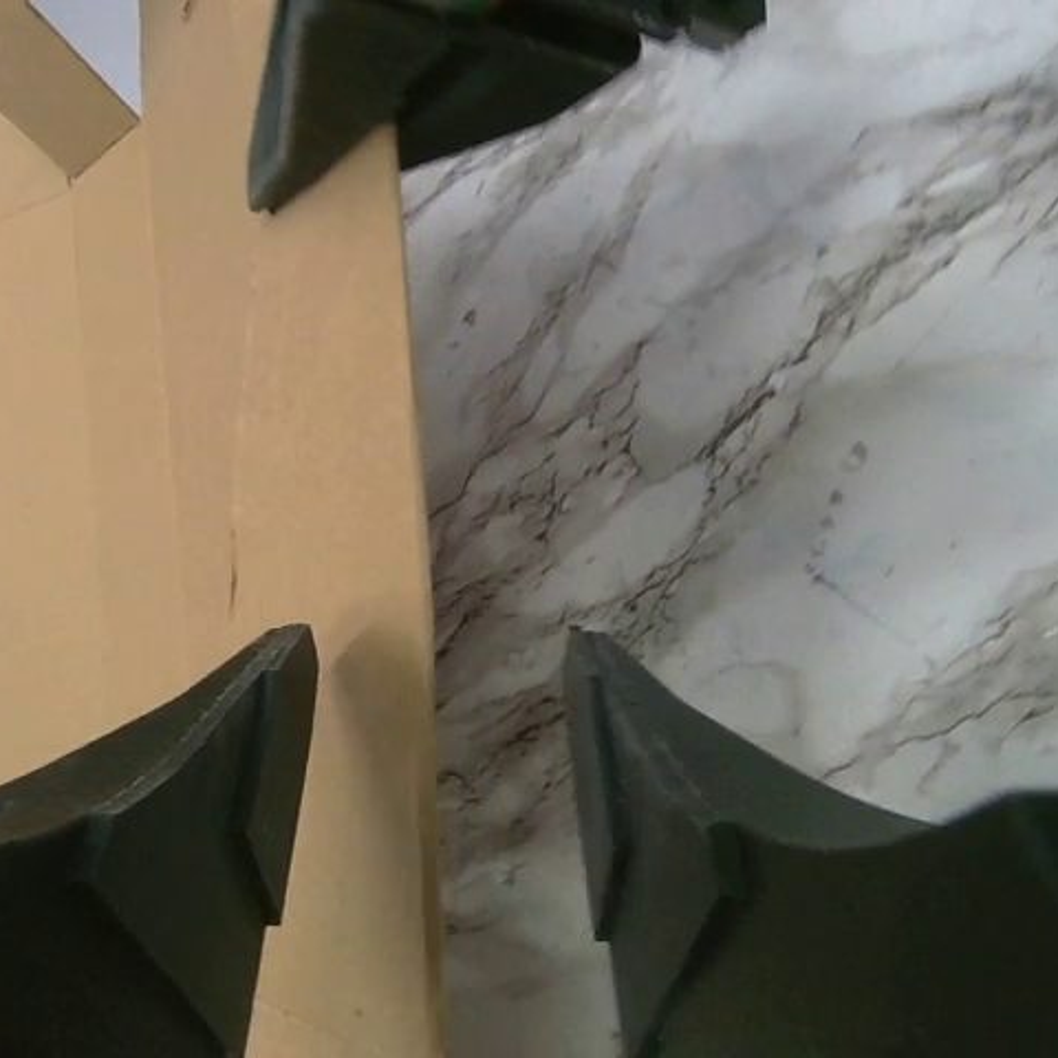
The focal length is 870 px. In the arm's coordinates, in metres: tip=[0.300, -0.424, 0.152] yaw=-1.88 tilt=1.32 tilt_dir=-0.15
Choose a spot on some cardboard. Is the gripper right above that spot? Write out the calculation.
Cardboard: pixel (106, 402)
Spot straight below the gripper: (439, 649)
Offset right in the image: about -0.175 m
Offset up in the image: about 0.128 m
Image right, in the arm's axes = (cos(yaw), sin(yaw)) = (cos(-1.88), sin(-1.88)) = (-0.304, -0.953)
Image up, in the arm's axes = (-sin(yaw), cos(yaw)) = (0.953, -0.304)
Move = offset right * image right + offset up * image up = -0.175 * (-0.304, -0.953) + 0.128 * (0.953, -0.304) = (0.175, 0.128) m
Target = tip + move = (0.300, -0.424) + (0.175, 0.128) = (0.475, -0.296) m
Distance to move = sqrt(0.175^2 + 0.128^2) = 0.217 m
Lined up (within 0.02 m)? 0.217 >= 0.02, so no
